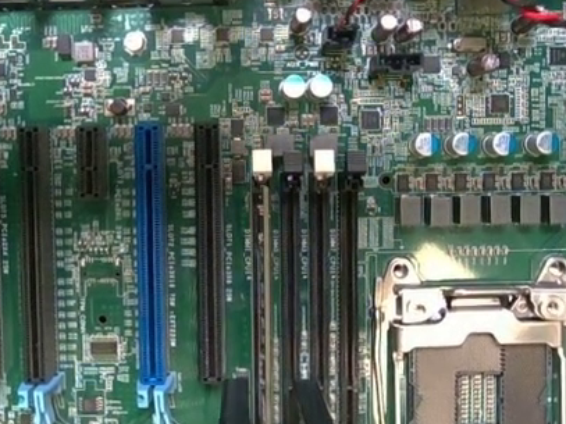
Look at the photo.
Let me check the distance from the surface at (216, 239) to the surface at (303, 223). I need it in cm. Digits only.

3

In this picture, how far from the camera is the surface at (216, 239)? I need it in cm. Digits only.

19

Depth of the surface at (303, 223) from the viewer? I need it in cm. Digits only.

20

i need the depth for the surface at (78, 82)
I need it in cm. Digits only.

19

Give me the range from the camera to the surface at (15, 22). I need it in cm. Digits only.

19

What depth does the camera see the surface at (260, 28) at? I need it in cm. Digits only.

19

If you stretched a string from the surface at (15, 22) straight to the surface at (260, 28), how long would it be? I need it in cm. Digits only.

9

